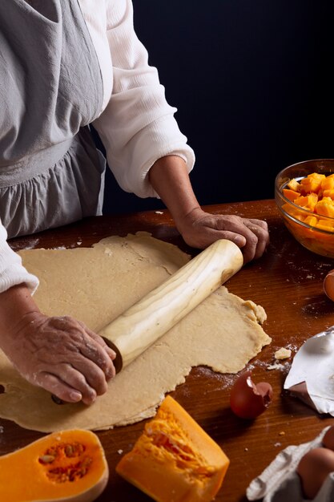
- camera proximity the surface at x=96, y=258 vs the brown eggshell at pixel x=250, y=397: brown eggshell at pixel x=250, y=397
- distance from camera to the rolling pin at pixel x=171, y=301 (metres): 1.20
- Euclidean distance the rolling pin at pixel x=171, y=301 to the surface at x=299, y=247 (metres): 0.29
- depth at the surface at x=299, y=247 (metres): 1.42
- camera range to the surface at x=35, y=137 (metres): 1.27
